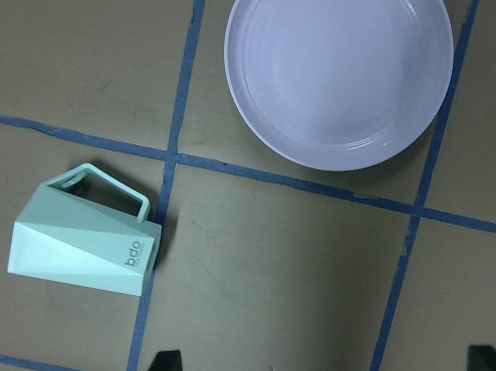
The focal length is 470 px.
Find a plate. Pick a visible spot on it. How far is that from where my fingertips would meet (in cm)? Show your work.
Where the fingertips would meet: pixel (321, 358), depth: about 16.0 cm
Plate: pixel (339, 34), depth: about 42.3 cm
Ahead = object depth - fingertip depth = 42.3 - 16.0 = 26.3 cm
Right of the fingertips: about 3.7 cm
Down from the fingertips: about -20.0 cm
Distance = sqrt(ahead^2 + right^2 + down^2) = sqrt(26.3^2 + 3.7^2 + (-20.0)^2) = 33.2 cm
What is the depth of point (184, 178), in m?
0.445
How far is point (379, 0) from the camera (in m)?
0.418
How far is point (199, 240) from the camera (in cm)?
45.5
